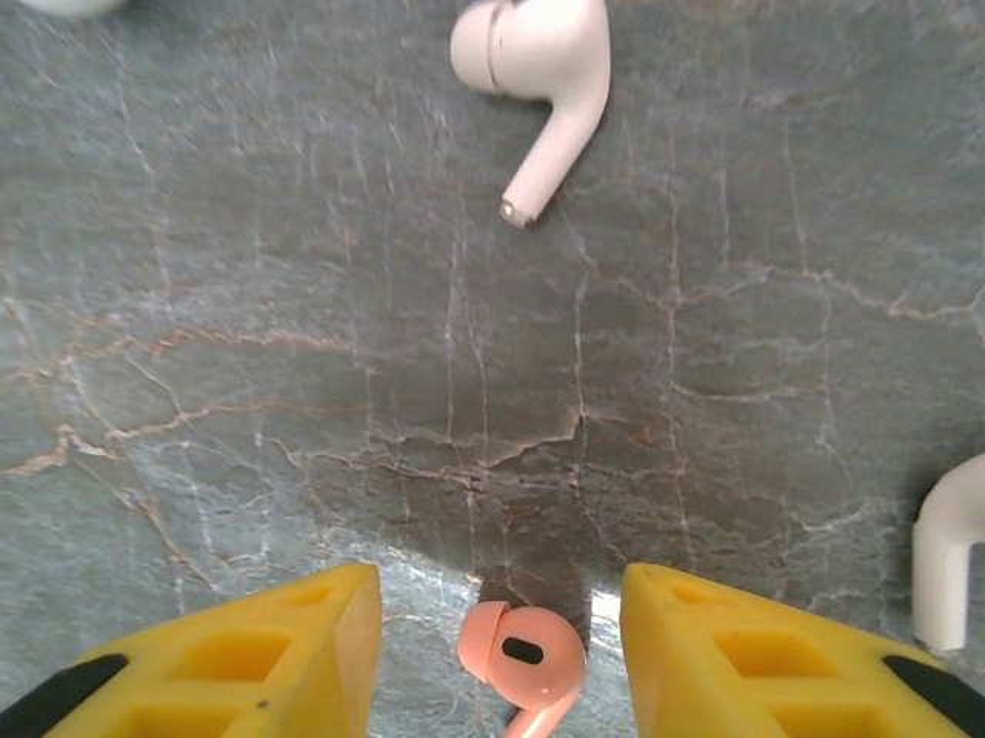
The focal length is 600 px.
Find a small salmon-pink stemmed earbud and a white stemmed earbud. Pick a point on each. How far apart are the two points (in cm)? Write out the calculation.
Small salmon-pink stemmed earbud: at (524, 658), depth: about 9.4 cm
White stemmed earbud: at (539, 69), depth: about 8.2 cm
Difference in the image plane: about 8.7 cm
Depth difference = 9.4 - 8.2 = 1.2 cm
Distance = sqrt(difference in the image plane^2 + depth difference^2) = sqrt(8.7^2 + 1.2^2) = 8.8 cm
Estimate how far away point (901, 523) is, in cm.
9.0
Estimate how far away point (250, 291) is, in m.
0.109
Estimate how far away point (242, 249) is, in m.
0.108
